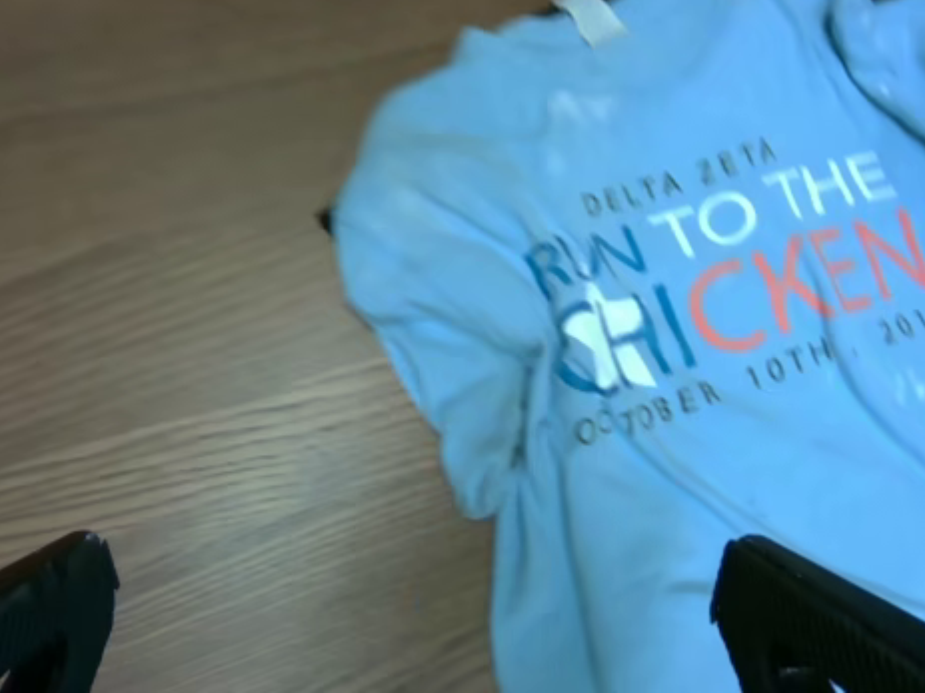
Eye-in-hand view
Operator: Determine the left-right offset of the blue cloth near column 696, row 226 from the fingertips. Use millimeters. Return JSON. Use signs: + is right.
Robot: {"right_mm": 182}
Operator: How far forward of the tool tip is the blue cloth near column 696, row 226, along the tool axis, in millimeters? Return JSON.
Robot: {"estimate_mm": 343}
